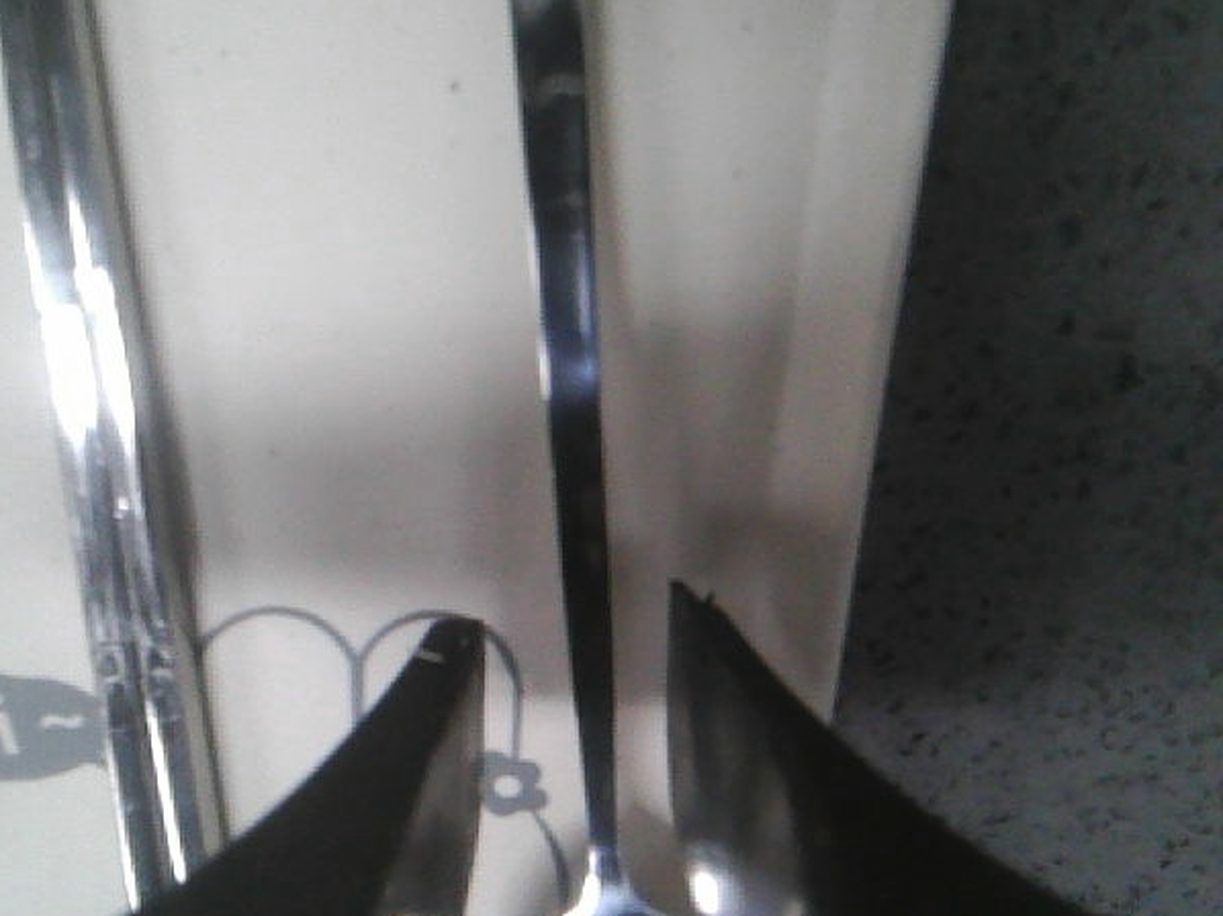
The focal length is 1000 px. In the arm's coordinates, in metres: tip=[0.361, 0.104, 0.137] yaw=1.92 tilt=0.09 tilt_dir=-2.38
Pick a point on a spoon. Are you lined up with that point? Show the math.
Spoon: at (579, 522)
Spot straight below the gripper: (591, 608)
Offset right in the image ≈ -0.002 m
Offset up in the image ≈ 0.013 m
Image right, in the arm's axes = (cos(yaw), sin(yaw)) = (cos(1.92), sin(1.92)) = (-0.342, 0.940)
Image up, in the arm's axes = (-sin(yaw), cos(yaw)) = (-0.940, -0.342)
Move = offset right · image right + offset up · image up = -0.002 · (-0.342, 0.940) + 0.013 · (-0.940, -0.342) = (-0.012, -0.006) m
Goal = tip + move = (0.361, 0.104) + (-0.012, -0.006) = (0.349, 0.098) m
Distance to move = √((-0.012)² + (-0.006)²) = 0.013 m
Lined up (within 0.02 m)? 0.013 < 0.02, so yes
